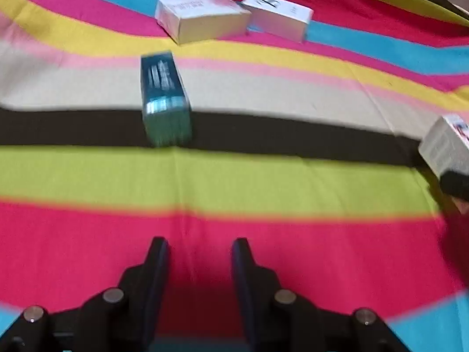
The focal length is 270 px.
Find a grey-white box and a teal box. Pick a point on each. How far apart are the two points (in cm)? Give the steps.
Grey-white box: pixel (279, 15), depth ~ 26.8 cm
Teal box: pixel (166, 98), depth ~ 15.1 cm
Offset in the image plane ~ 18.2 cm
Depth offset = 26.8 - 15.1 = 11.7 cm
Straight-line distance = sqrt(offset in the image plane**2 + depth offset**2) = sqrt(18.2**2 + 11.7**2) = 21.6 cm
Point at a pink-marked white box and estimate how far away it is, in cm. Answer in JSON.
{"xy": [199, 16], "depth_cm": 24.3}
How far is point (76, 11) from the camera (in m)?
0.241
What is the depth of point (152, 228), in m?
0.139
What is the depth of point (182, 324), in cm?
11.1
